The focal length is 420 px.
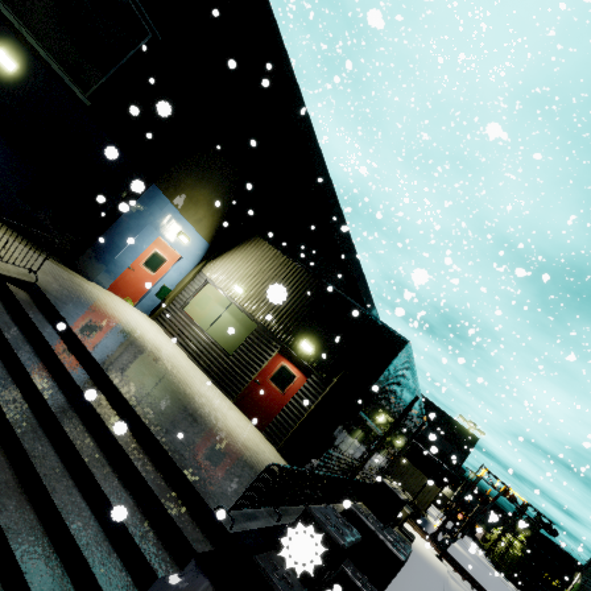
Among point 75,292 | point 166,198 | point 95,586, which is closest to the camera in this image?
point 95,586

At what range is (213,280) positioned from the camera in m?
16.1

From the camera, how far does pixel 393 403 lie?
1694 cm

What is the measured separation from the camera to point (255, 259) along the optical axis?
52.2 feet

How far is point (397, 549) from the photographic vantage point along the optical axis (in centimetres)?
1096

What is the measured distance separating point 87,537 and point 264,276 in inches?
442

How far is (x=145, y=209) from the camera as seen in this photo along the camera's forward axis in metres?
13.3

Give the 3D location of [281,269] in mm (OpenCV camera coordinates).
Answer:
(-493, -910, 15342)

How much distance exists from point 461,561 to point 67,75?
182 ft

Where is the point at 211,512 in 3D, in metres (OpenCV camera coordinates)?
(-1.16, 3.02, 5.82)

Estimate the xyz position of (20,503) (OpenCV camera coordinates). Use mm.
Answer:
(-3173, 2407, 4917)

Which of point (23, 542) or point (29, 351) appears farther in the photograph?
point (29, 351)

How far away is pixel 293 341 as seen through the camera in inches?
551

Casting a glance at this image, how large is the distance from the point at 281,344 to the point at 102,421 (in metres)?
8.06

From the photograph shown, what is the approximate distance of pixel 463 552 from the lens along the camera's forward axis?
61.1 m

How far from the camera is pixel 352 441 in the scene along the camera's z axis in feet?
52.7

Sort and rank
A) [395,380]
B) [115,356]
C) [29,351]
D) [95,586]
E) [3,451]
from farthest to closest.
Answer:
[395,380] > [115,356] > [29,351] > [3,451] > [95,586]

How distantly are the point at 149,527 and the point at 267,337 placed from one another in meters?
9.13

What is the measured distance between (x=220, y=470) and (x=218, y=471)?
17 centimetres

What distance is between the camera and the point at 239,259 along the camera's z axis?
52.9 ft

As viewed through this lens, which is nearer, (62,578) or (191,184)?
(62,578)

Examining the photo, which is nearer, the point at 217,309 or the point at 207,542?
the point at 207,542

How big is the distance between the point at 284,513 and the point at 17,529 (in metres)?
4.74
